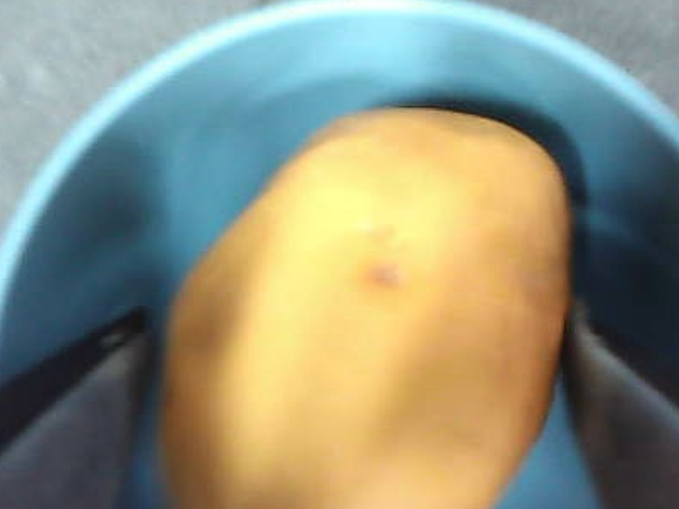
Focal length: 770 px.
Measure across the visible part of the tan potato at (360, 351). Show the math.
Actual size ≈ 6.0 cm
Opposite edges: (165, 351), (560, 351)
Size in the image = 560 - 165 = 395 px
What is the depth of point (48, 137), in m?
0.179
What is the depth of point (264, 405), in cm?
9.9
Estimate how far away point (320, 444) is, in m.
0.096
